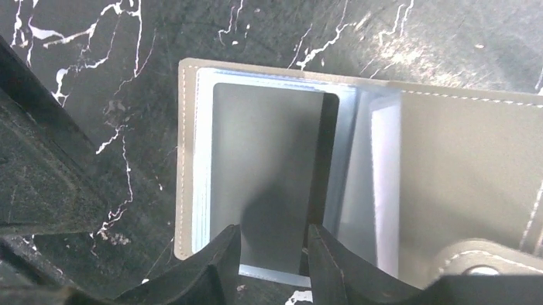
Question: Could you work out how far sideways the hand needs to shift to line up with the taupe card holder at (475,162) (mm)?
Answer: 81 mm right

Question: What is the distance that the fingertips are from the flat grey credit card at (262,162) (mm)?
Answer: about 31 mm

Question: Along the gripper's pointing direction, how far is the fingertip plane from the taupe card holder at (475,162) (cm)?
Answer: about 1.1 cm

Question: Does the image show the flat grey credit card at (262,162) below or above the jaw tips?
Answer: above

